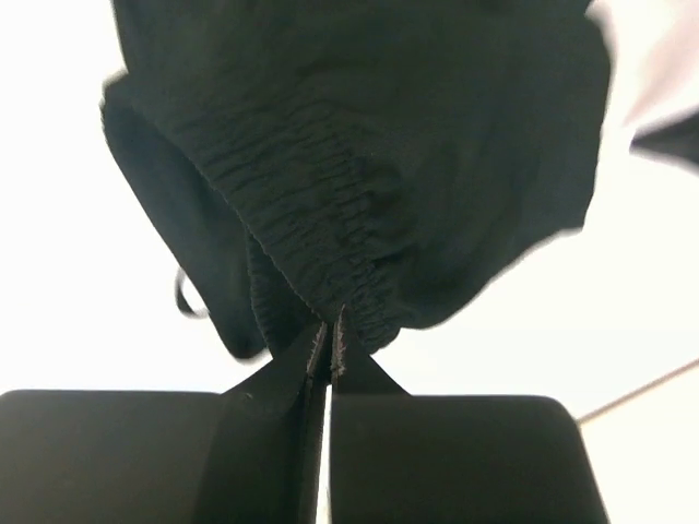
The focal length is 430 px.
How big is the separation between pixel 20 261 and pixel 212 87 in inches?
6.20

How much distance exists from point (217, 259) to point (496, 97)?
173mm

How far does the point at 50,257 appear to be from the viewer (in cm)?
23.1

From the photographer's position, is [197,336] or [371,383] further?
[197,336]

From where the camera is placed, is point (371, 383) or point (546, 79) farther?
point (546, 79)

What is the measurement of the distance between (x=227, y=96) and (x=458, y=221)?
13.2cm

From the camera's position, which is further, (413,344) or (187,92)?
(413,344)

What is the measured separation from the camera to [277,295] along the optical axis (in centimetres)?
16.9

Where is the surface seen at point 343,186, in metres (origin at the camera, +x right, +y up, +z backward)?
(-0.002, 0.031, -0.169)

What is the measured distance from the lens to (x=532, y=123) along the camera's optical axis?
0.24 meters

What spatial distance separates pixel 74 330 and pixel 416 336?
23.1cm

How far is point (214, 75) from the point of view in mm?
161

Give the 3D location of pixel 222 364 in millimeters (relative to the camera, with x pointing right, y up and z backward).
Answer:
(-88, -69, -293)

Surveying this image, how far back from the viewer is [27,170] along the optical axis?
8.27 inches

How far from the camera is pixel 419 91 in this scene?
0.21m

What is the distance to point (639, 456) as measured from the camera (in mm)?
504

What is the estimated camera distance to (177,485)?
0.03 metres
